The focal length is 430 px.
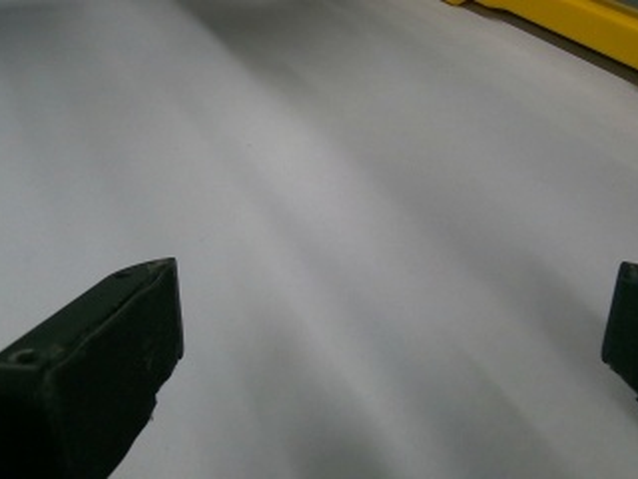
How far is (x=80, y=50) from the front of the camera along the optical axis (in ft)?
0.887

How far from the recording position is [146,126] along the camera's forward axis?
0.714 feet

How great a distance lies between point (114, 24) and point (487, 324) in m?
0.290

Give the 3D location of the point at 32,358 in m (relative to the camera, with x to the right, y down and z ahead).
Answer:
(-0.036, 0.015, 0.057)

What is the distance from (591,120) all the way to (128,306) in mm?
195

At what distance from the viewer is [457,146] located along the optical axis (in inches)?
7.14

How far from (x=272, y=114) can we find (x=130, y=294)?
154 mm

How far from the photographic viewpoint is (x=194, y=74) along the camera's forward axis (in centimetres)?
23.9

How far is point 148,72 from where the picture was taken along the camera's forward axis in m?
0.247

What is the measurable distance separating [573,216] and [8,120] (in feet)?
0.897

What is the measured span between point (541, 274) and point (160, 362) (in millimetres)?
121

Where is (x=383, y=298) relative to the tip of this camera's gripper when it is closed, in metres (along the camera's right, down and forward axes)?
(0.005, 0.013, 0.033)

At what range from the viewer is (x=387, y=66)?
221mm

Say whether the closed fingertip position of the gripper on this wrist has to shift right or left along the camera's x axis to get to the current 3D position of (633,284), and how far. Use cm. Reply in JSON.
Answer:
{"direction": "right", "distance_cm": 4.1}

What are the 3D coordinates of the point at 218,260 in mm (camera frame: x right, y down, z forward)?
(-37, 8, 163)

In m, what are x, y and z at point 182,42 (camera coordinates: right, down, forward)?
(-0.080, -0.116, 0.260)

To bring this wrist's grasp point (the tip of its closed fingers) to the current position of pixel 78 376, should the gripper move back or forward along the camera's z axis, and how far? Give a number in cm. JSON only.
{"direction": "back", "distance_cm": 5.2}

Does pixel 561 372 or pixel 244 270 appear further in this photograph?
pixel 244 270

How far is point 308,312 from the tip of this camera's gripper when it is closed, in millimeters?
43

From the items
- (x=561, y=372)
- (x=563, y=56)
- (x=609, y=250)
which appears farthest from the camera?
(x=563, y=56)

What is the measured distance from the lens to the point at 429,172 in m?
0.175

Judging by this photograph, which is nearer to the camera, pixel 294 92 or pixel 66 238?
pixel 66 238

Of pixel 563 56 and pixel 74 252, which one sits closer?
pixel 74 252

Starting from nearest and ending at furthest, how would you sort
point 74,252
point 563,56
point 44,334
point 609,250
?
point 44,334 < point 609,250 < point 74,252 < point 563,56

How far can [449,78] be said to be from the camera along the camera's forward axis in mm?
209

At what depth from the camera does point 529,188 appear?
164mm

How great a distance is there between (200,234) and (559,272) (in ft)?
0.431
